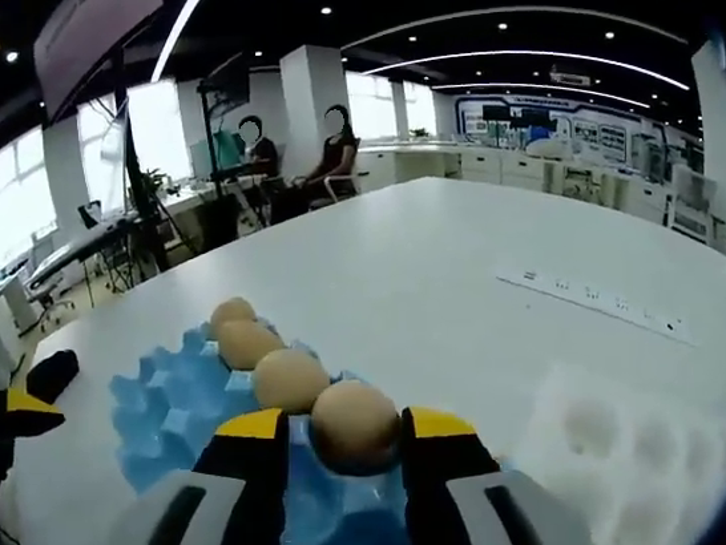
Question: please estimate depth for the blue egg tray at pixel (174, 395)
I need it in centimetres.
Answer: 14 cm.

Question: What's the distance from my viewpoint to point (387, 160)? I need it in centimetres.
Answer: 297 cm.

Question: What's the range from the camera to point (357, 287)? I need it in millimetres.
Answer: 313 mm.

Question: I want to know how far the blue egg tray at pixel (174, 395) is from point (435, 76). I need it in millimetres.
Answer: 7421 mm.

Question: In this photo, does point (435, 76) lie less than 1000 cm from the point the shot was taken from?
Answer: Yep.

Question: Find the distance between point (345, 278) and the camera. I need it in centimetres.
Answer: 34 cm.

